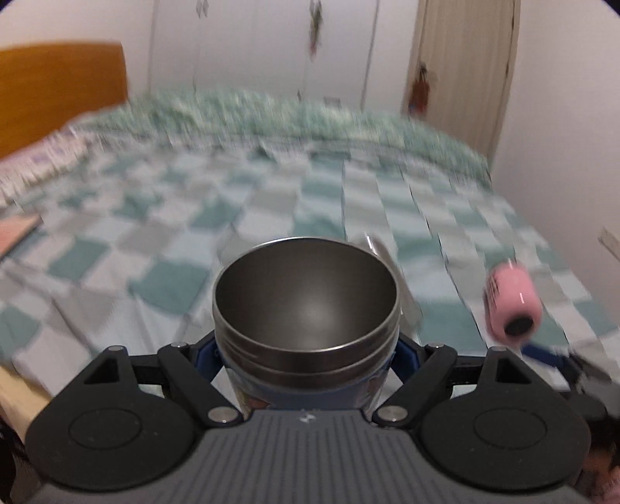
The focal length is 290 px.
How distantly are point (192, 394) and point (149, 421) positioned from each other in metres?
0.02

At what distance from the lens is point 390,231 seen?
56.0 centimetres

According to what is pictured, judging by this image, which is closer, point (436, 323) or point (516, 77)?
point (436, 323)

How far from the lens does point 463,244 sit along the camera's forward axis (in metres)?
0.56

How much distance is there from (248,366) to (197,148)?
0.93 m

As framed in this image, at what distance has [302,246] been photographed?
0.14 metres

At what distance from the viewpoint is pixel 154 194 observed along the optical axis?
58.7cm

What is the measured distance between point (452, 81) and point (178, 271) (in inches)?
92.44

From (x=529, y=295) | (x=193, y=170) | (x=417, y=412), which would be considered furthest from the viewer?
(x=193, y=170)

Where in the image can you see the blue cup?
(306, 310)

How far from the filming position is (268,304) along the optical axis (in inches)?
5.45

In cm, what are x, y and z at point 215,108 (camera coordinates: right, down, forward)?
(-38.7, -60.7, 102.6)

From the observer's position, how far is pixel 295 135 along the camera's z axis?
964mm

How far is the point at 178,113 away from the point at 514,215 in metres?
1.27

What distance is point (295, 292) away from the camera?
143 millimetres

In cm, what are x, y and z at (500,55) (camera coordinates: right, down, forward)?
(157.2, -166.4, 155.1)

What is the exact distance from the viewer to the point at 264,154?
88.0 centimetres

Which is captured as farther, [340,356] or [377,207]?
[377,207]
